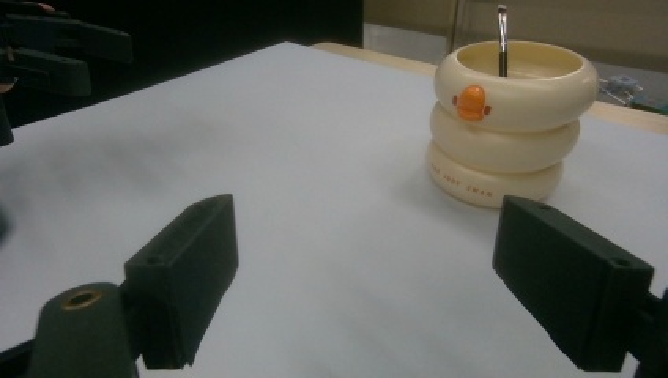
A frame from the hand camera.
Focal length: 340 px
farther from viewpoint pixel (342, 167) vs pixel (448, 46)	pixel (448, 46)
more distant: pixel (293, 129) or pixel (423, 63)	pixel (423, 63)
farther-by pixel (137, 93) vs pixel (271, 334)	29.5 cm
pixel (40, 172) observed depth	34.6 cm
